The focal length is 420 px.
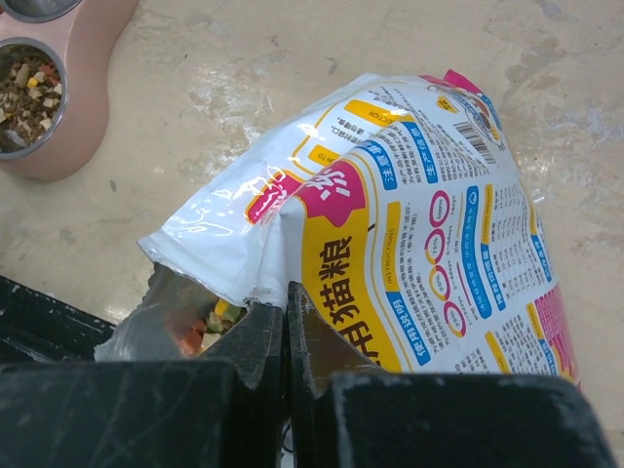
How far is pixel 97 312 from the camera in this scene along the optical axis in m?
0.45

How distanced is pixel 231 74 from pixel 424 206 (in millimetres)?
327

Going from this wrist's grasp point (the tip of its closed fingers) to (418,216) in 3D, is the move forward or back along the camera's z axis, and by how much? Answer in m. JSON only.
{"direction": "forward", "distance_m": 0.060}

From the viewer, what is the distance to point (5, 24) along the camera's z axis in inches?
17.44

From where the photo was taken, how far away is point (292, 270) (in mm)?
151

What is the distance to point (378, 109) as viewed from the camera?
0.22 m

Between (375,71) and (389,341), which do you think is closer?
(389,341)

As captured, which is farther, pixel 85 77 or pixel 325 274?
pixel 85 77

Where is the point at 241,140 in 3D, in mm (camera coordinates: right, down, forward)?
(-75, -99, 447)

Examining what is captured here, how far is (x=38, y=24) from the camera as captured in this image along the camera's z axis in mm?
437

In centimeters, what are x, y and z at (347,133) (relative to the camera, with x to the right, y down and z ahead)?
(1.7, -4.9, 20.8)

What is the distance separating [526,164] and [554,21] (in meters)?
0.14

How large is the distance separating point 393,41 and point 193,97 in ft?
0.72

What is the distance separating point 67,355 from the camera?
44.2 centimetres

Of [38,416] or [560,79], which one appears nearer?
[38,416]

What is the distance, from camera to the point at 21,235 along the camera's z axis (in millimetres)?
469

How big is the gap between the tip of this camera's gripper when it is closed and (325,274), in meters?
0.03

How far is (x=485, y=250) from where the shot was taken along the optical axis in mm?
252

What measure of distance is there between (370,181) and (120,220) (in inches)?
14.18

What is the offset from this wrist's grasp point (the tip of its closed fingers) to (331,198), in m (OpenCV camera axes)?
(0.017, -0.042, 0.019)

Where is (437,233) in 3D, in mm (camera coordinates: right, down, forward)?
(64, 0, 220)

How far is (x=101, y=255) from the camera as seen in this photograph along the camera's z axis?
0.45 meters

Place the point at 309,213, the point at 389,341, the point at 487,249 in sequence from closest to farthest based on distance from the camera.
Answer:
the point at 309,213 → the point at 389,341 → the point at 487,249

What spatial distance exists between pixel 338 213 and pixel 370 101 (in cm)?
8.9

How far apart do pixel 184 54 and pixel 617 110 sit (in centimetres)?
43.9

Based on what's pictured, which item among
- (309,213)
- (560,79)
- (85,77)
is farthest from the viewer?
(85,77)

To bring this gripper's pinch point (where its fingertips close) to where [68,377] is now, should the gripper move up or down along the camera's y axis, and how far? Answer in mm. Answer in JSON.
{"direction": "up", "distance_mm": 17}
